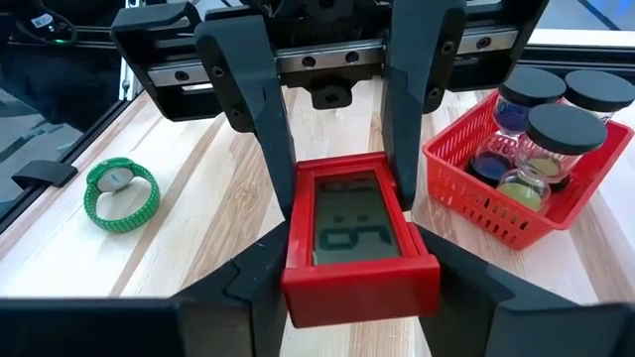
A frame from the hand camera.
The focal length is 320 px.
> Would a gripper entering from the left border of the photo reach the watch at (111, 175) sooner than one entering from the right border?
Yes.
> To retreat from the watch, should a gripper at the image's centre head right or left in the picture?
Right.
